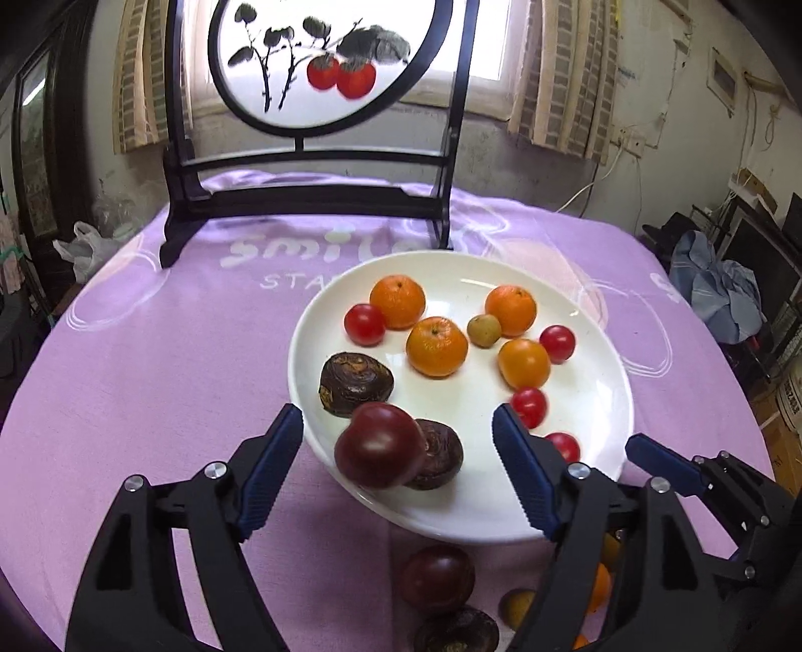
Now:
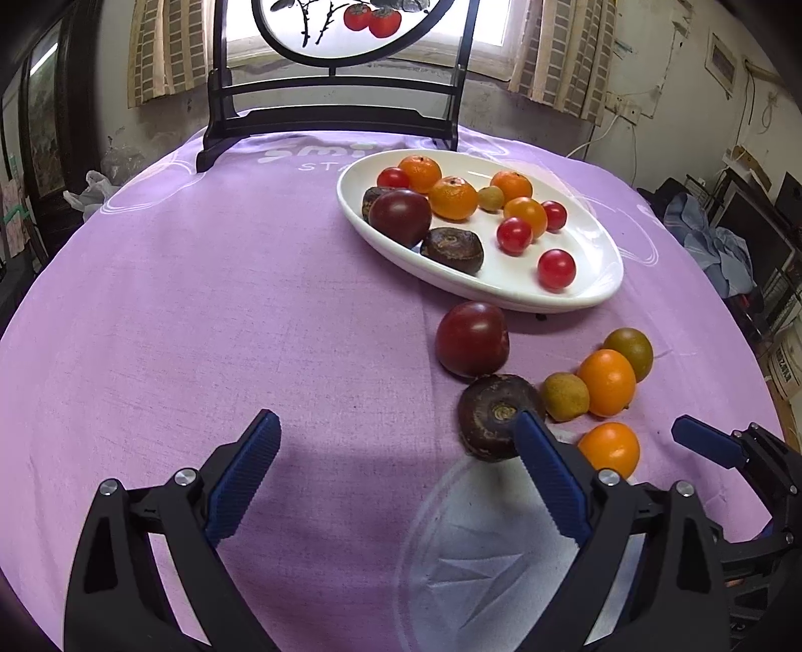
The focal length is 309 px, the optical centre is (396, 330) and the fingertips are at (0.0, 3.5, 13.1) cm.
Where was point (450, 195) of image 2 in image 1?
[433, 350]
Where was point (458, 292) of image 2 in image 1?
[427, 535]
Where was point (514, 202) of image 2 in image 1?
[512, 346]
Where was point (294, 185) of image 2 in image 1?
[253, 315]
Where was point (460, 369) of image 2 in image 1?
[420, 609]
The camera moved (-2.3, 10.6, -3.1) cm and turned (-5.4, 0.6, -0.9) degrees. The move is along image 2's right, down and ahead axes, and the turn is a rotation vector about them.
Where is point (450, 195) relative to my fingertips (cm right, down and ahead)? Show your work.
Same point in image 1: (433, 350)
Lens distortion: too large to triangulate
Depth by eye ~ 23.5 cm
Right of the camera ~ 4.5 cm
Down from the camera ~ -11.1 cm
Offset = (right, down, depth) - fingertips = (4.5, -11.1, 23.5) - (0.0, 3.5, 13.1) = (4.5, -14.6, 10.4) cm
Between the fingers? no
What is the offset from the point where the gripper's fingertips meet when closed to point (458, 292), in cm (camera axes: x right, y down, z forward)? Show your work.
Same point in image 1: (427, 535)
Lens distortion: too large to triangulate
Depth by eye ~ 17.1 cm
Right of the camera = (x - centre x) * depth / focal length = (458 - 396) * 17.1 / 309 = 3.4 cm
Down from the camera = (y - centre y) * depth / focal length = (292 - 330) * 17.1 / 309 = -2.1 cm
Offset = (right, down, depth) - fingertips = (3.4, -2.1, 17.1) - (0.0, 3.5, 13.1) = (3.4, -5.6, 4.0) cm
Between the fingers? no
